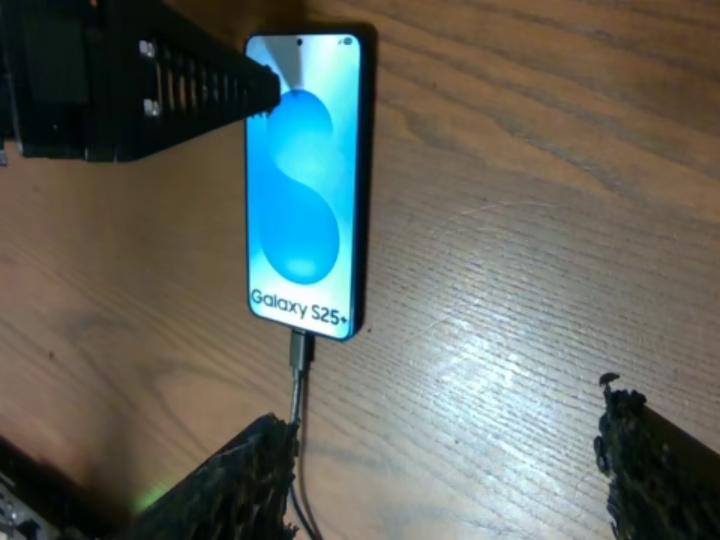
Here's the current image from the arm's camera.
> Does the extended centerline of the gripper come within 5.1 cm of the phone @ column 308, row 141?
1: No
2: Yes
1: No
> I need the approach-axis distance from the fingertips to the phone @ column 308, row 141.
1: 18 cm
2: 36 cm
3: 9 cm
4: 71 cm
1: 18 cm
